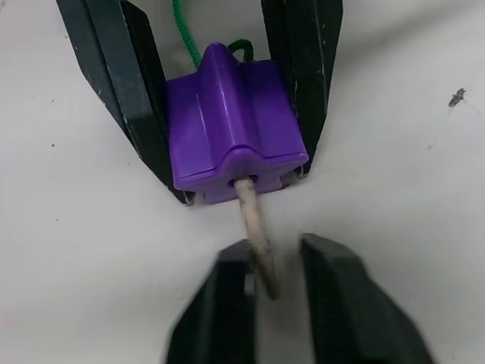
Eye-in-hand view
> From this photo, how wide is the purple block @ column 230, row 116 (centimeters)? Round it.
3 centimeters wide.
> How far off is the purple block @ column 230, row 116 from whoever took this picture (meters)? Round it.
Somewhere near 0.08 meters.
